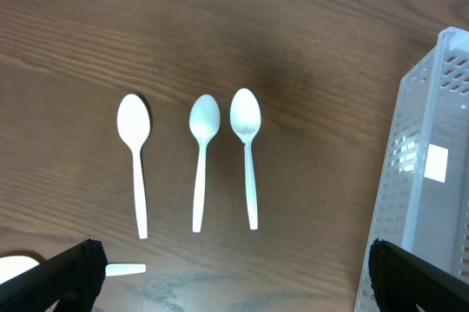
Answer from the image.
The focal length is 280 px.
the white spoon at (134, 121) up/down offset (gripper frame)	down by 3.9 centimetres
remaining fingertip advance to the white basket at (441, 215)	20.4 centimetres
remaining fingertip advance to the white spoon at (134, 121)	25.0 centimetres
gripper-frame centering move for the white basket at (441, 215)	right by 25.3 centimetres / down by 14.2 centimetres
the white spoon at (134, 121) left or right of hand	left
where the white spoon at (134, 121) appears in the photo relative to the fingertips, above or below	above
